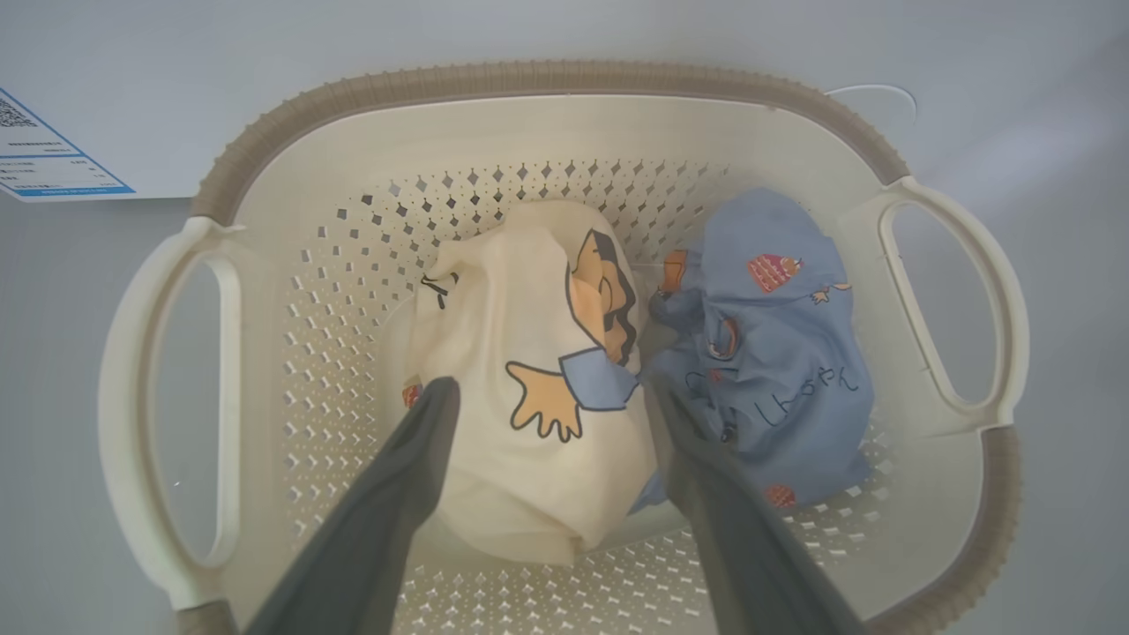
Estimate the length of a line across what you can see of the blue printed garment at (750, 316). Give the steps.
Real span ≈ 12.7 cm
Edges: (687, 249), (863, 436)
Apparent span = √((863 − 687)² + (436 − 249)²) = 257 px
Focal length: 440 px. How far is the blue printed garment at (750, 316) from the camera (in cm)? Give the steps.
Depth = focal length × real span / apparent span = 440 × 12.7 / 257 = 21.7 cm
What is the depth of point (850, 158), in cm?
21.0
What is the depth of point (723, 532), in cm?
6.7
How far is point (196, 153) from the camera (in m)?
0.225
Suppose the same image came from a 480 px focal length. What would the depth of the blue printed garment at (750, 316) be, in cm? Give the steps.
Depth = focal length × real span / apparent span = 480 × 12.7 / 257 = 23.7 cm
